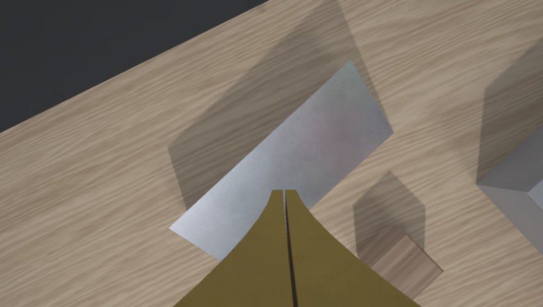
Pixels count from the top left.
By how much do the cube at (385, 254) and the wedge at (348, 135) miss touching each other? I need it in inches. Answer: About 1.6 inches.
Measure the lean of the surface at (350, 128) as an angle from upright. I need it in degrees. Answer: About 52 deg.
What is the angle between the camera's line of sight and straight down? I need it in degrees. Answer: About 3 deg.
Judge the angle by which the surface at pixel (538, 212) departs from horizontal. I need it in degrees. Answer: About 90 deg.
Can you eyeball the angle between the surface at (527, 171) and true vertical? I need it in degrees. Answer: About 0 deg.
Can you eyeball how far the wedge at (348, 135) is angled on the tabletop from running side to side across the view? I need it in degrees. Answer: About 43 deg.
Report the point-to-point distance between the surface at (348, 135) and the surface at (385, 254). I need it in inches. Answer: About 2.8 inches.
